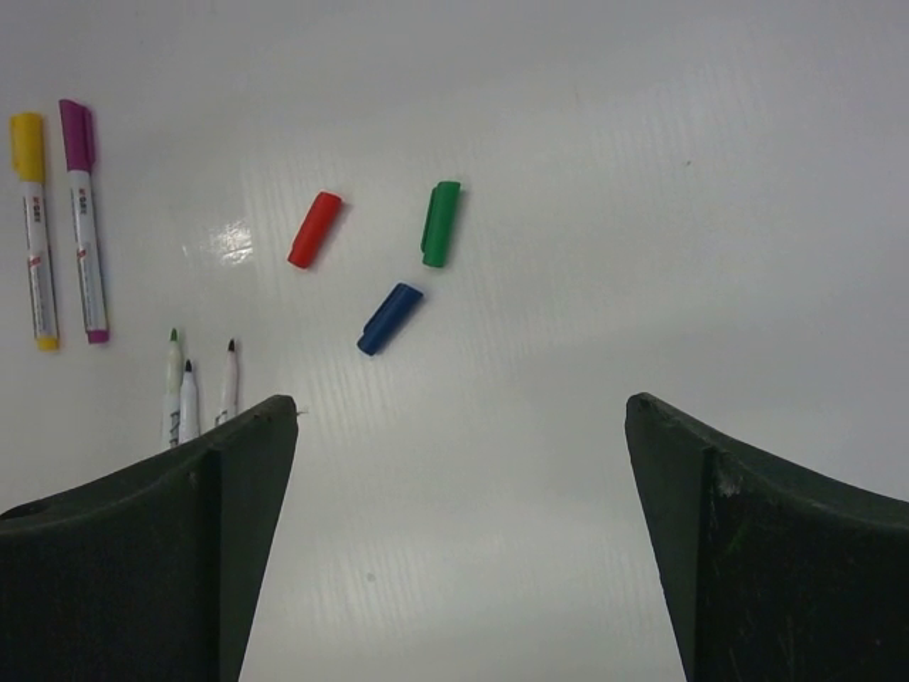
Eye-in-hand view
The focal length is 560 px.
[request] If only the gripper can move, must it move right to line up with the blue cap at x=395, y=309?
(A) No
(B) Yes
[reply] (A) No
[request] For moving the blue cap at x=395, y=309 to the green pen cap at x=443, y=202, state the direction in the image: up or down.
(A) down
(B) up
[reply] (B) up
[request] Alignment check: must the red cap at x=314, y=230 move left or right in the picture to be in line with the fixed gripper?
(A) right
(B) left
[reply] (A) right
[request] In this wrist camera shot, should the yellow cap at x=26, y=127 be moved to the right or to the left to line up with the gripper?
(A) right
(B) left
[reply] (A) right
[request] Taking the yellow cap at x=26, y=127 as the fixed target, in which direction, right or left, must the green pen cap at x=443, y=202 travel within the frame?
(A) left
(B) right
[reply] (A) left
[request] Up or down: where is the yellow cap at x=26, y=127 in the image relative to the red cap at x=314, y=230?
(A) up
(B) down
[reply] (A) up
